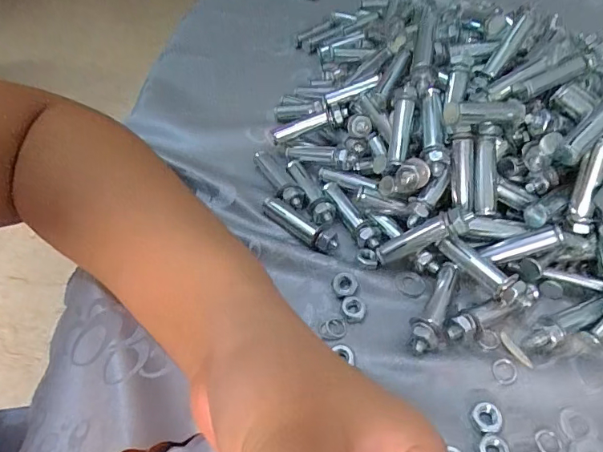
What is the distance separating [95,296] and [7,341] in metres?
1.004

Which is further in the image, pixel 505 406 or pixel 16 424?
pixel 16 424

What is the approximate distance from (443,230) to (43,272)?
118.3 centimetres

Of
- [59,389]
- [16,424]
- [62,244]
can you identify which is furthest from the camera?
[16,424]

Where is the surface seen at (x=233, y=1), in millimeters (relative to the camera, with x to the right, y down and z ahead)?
(-66, -217, 438)

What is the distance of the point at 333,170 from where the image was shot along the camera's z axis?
29.4 cm

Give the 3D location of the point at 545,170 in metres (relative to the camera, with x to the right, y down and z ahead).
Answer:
(0.133, -0.030, 0.247)

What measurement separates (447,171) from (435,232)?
3.7cm

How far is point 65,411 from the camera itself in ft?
0.694

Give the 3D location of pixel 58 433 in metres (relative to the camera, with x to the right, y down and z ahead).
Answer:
(-0.111, 0.095, 0.207)

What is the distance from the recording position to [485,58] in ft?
0.931

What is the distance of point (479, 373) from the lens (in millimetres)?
217

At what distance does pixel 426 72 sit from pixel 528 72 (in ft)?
0.178

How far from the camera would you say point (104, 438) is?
0.662 feet

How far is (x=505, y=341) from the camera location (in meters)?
0.226

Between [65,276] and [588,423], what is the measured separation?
1191mm

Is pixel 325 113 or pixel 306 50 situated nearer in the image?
pixel 325 113

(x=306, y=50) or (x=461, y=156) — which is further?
(x=306, y=50)

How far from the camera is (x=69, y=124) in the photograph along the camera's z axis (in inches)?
10.41

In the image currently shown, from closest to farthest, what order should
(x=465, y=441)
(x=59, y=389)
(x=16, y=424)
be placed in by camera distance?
(x=465, y=441), (x=59, y=389), (x=16, y=424)

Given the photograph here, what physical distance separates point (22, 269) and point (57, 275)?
101mm

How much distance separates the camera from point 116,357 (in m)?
0.224

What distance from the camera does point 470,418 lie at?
0.205 meters
